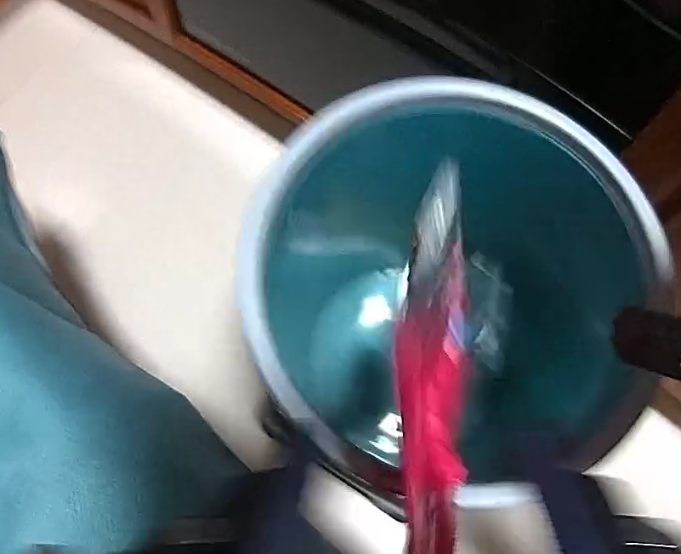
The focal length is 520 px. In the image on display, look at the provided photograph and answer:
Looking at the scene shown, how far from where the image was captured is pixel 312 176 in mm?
285

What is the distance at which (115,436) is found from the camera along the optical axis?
176 mm

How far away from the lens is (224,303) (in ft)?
2.27

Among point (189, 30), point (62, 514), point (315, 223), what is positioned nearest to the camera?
point (62, 514)

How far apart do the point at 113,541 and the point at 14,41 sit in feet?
3.62

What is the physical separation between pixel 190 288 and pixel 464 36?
0.48m

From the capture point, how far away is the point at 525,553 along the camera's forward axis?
57.9cm

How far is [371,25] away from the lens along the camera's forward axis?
447 millimetres

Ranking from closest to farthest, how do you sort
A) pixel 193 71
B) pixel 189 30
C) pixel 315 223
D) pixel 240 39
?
pixel 315 223, pixel 240 39, pixel 189 30, pixel 193 71

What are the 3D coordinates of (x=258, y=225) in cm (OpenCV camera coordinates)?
(-4.0, -2.5, 25.1)

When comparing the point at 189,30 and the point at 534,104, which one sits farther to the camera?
the point at 189,30

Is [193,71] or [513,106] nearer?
[513,106]

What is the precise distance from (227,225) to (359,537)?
45.2 centimetres

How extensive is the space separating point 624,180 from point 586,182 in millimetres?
27

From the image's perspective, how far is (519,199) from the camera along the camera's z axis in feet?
1.13

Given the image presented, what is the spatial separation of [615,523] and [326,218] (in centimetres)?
28.0

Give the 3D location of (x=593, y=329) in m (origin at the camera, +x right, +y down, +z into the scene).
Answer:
(0.168, 0.034, 0.318)

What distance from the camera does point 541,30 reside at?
0.33m

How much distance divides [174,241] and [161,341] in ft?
0.47

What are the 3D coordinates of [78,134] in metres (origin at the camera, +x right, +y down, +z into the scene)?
(-0.448, -0.240, 0.783)

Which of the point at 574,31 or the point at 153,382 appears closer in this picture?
the point at 153,382

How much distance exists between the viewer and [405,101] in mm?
283

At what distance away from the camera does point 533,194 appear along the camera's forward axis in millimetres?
332
